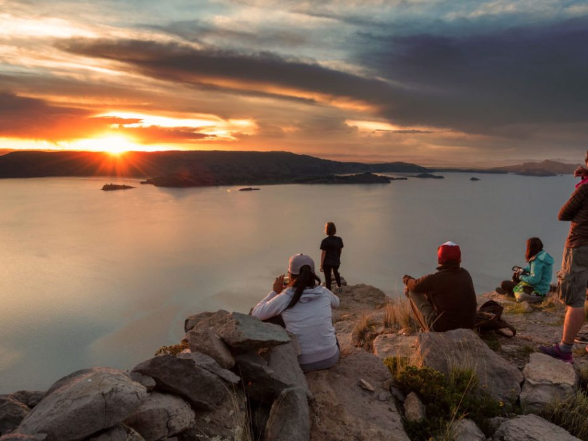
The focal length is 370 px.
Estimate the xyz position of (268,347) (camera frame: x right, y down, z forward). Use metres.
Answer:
(-0.29, 1.46, 4.31)

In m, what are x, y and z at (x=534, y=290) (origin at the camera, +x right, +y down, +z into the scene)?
(5.79, 1.68, 8.81)

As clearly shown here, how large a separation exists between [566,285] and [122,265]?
110ft

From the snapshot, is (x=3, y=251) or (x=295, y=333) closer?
(x=295, y=333)

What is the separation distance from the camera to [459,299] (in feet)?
18.0

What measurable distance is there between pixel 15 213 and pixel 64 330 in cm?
5090

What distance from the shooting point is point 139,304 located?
2265cm

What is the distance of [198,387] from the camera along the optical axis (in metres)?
3.61

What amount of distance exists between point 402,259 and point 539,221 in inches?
1305

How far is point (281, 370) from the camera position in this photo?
4130 millimetres

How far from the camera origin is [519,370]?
16.7ft

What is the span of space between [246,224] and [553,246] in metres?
36.4

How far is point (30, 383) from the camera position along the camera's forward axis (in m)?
14.4

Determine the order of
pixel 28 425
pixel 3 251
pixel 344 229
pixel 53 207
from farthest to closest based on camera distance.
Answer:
pixel 53 207
pixel 344 229
pixel 3 251
pixel 28 425

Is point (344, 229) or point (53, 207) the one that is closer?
point (344, 229)

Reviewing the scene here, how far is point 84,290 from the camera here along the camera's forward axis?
25.7m

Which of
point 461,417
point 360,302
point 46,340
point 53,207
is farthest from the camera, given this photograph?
point 53,207

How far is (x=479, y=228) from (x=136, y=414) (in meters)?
53.8

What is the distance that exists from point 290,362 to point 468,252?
36885 mm

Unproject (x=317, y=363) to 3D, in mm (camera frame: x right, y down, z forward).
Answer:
(300, 1831, 4762)

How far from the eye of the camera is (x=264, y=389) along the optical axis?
158 inches

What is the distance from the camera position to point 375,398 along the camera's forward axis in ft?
14.8
